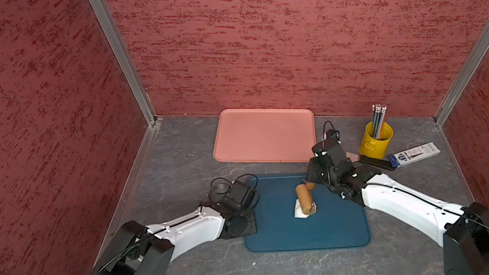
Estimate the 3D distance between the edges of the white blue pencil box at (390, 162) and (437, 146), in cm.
19.7
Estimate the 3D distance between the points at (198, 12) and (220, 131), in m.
0.432
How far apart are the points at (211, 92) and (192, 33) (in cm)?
25.1
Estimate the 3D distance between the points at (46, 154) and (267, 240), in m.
0.607
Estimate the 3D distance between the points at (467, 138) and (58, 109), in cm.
128.3
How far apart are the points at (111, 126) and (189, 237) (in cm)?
63.8
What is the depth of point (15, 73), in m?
0.633
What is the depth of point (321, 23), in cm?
95.1
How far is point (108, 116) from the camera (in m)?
0.970
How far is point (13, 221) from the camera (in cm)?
63.1
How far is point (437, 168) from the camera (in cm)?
108.5
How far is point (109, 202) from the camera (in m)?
0.990
